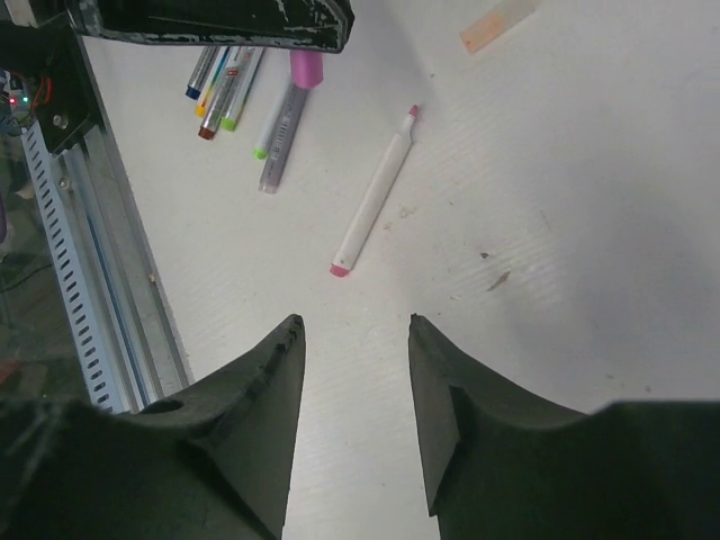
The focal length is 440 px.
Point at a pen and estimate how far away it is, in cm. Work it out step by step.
Location: (390, 163)
Edge pixels: (337, 275), (418, 108)
Size in pixels = √((418 - 337)² + (275 - 108)²) = 186 px
True size ≈ 11.0 cm
Distance = focal length × true size / size in pixels = 440 × 11.0 / 186 = 26.0 cm
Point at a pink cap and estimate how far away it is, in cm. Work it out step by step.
Location: (306, 62)
Edge pixels: (291, 69), (322, 69)
Size in pixels = 322 - 291 = 31 px
True size ≈ 1.2 cm
Distance = focal length × true size / size in pixels = 440 × 1.2 / 31 = 17.0 cm
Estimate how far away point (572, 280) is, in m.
0.222
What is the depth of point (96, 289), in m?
0.385
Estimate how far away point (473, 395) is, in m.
0.082
